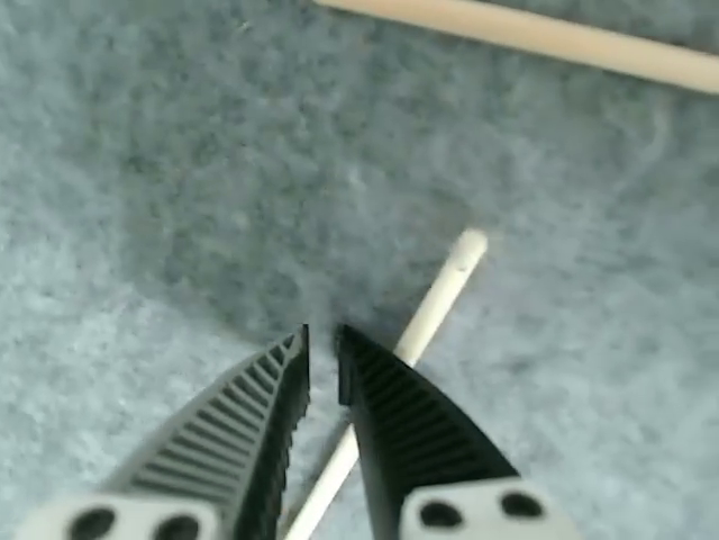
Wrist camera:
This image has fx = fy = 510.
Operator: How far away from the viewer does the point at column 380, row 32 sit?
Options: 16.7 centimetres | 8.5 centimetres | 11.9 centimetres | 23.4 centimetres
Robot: 11.9 centimetres
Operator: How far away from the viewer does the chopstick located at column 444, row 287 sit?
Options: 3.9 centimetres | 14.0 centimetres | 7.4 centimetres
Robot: 14.0 centimetres
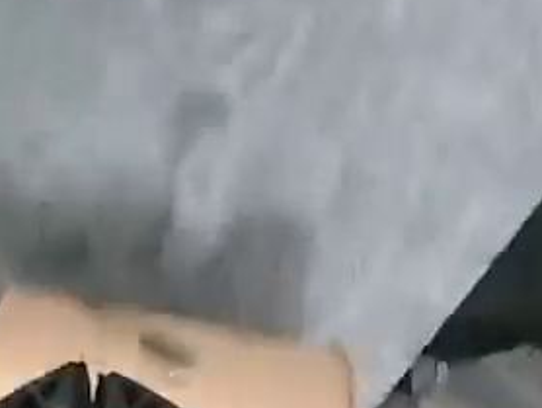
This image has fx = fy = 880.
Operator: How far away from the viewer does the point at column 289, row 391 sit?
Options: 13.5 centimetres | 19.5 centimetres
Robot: 19.5 centimetres
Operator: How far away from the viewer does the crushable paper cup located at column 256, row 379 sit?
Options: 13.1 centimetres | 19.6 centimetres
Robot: 19.6 centimetres
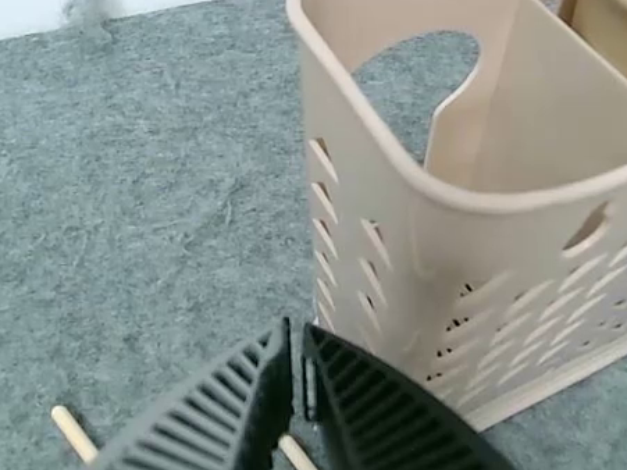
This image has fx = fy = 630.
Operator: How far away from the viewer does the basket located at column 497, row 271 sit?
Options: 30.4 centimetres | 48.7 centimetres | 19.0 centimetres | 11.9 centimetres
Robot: 11.9 centimetres
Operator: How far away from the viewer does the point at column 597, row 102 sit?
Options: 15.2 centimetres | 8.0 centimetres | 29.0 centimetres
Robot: 15.2 centimetres
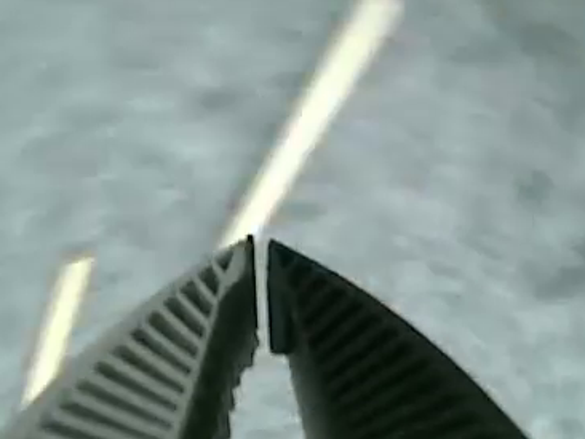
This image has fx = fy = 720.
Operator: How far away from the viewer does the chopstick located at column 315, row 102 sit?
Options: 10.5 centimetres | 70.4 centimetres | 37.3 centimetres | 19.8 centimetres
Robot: 19.8 centimetres
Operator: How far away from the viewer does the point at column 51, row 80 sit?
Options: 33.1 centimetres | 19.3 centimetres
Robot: 19.3 centimetres
